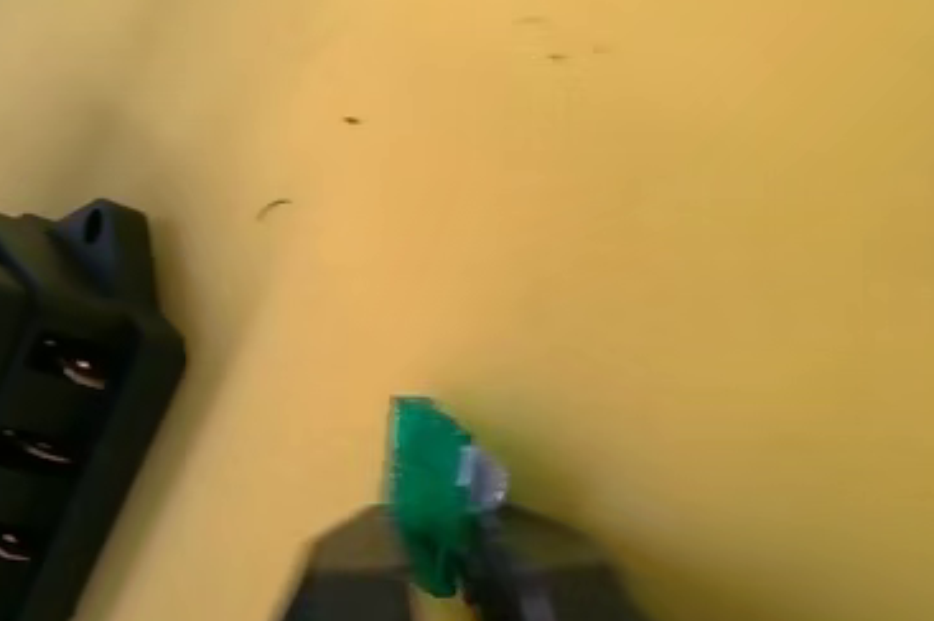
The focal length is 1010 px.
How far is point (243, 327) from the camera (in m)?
0.130
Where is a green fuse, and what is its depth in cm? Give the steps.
Pixel: (421, 492)
Opposite edges: (442, 597), (449, 414)
Size in the image = √((449 − 442)² + (597 − 414)²) = 183 px
True size ≈ 1.8 cm
Distance from the camera = focal length × true size / size in the image = 1010 × 1.8 / 183 = 9.9 cm
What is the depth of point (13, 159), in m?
0.190
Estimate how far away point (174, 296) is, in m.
0.144
